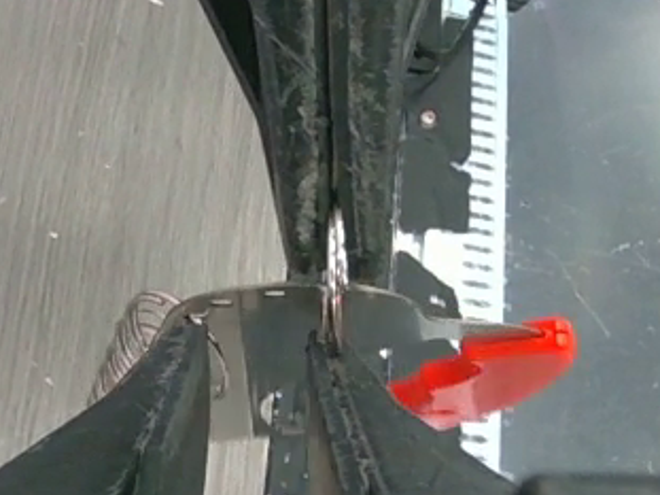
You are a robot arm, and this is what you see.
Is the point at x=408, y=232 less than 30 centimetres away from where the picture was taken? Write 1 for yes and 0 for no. 0
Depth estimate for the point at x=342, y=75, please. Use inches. 4.7 inches.
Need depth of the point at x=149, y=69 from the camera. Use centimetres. 52.6 centimetres.
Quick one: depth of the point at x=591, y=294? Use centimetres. 55.8 centimetres.
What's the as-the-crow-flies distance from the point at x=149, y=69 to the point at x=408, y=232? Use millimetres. 178 millimetres.
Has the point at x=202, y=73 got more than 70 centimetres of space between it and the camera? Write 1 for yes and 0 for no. 0
